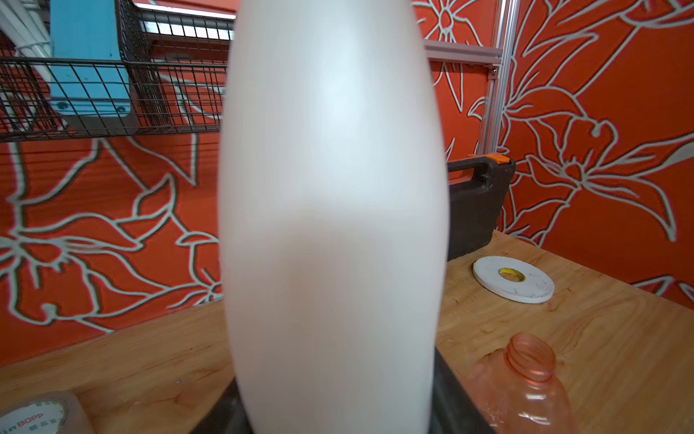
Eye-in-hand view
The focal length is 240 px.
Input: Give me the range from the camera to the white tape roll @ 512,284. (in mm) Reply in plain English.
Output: From where the picture was taken, the white tape roll @ 512,284 is about 412 mm away.
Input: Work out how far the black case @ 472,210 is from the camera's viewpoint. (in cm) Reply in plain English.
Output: Relative to the camera, the black case @ 472,210 sits at a depth of 45.1 cm.
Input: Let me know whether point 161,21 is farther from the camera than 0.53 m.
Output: no
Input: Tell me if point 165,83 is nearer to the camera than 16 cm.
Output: no
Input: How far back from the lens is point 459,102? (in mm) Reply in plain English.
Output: The camera sees point 459,102 at a depth of 606 mm.
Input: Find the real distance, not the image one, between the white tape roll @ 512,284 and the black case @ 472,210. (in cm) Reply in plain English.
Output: Going straight from the white tape roll @ 512,284 to the black case @ 472,210 covers 13.3 cm.
